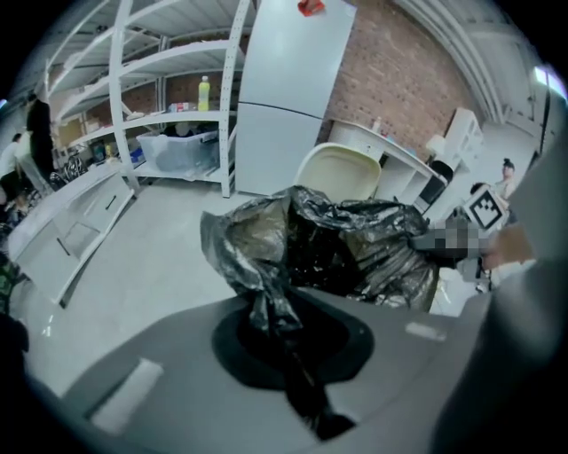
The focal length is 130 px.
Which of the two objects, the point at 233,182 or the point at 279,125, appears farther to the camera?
the point at 233,182

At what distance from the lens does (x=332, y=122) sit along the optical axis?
1.193 m

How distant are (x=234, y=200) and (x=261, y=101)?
2.412 ft

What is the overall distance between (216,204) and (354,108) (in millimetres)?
1672

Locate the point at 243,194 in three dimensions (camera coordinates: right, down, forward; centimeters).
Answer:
(-35.9, -24.3, 111.3)

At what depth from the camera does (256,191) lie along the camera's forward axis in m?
1.076

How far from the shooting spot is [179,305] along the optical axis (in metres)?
0.520

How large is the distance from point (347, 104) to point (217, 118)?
4.211 feet

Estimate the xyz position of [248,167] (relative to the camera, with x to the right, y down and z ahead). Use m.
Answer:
(-0.273, -0.408, 0.921)

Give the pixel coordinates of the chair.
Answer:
(337,173)

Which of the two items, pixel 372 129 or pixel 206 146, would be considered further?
pixel 372 129

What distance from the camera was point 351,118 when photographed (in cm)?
114.9

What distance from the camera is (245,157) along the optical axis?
870mm

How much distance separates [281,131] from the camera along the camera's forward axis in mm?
761

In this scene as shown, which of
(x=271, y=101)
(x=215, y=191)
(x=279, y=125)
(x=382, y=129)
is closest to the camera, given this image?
(x=271, y=101)

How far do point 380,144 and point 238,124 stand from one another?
1054 mm

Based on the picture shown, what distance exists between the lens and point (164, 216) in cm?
80.0

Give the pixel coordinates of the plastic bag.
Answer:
(337,248)

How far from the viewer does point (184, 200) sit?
92.9cm
